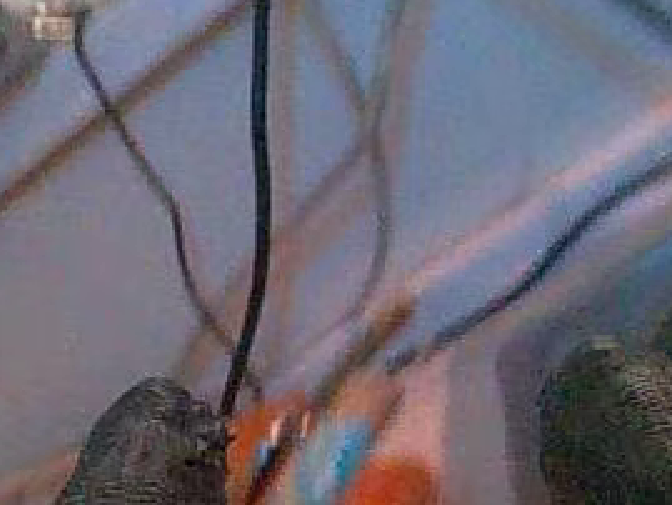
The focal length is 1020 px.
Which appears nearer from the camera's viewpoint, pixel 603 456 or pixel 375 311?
pixel 603 456

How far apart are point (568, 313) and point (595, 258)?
0.155 feet

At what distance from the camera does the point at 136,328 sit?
529mm

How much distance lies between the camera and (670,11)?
0.471 meters

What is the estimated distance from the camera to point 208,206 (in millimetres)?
509

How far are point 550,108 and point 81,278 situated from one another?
0.823ft

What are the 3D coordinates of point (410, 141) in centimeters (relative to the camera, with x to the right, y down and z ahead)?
(3.6, -5.3, 50.6)

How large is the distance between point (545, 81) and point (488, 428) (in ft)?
0.615

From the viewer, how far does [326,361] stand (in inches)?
20.87

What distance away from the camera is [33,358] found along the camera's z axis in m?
0.542

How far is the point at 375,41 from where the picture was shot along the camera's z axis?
49.3 cm

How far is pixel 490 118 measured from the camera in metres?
0.500

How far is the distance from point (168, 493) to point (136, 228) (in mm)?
445

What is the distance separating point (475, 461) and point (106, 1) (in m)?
0.288

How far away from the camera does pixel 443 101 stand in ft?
1.639

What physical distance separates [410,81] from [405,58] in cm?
1.1

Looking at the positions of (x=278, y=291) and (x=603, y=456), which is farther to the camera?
(x=278, y=291)

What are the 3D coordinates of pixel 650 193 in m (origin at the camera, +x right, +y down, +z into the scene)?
(0.148, -0.026, 0.486)

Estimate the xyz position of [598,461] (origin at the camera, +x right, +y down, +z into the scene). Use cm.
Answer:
(2.3, 1.8, 8.7)

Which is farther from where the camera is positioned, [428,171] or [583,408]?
[428,171]

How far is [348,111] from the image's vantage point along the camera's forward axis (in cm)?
50.2
